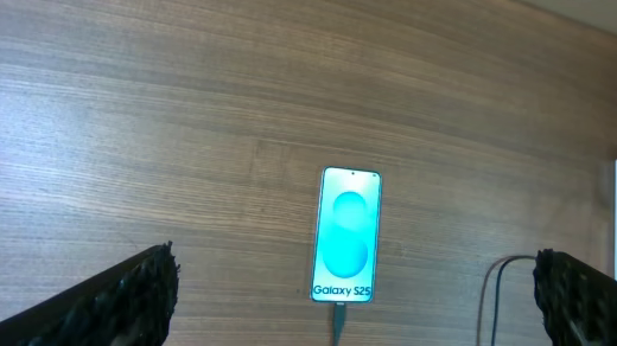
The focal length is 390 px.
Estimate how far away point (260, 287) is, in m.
0.400
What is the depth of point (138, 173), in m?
0.382
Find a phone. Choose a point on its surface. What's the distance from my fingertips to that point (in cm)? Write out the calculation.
Where the fingertips would meet: at (360, 269), depth ≈ 9.5 cm
Phone: at (351, 186), depth ≈ 44.2 cm
Forward = object depth - fingertip depth = 44.2 - 9.5 = 34.7 cm
Right of the fingertips ≈ -1.3 cm
Down from the fingertips ≈ 2.7 cm
Straight-line distance = sqrt(forward^2 + right^2 + down^2) = sqrt(34.7^2 + (-1.3)^2 + 2.7^2) = 34.8 cm
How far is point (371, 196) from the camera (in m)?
0.448
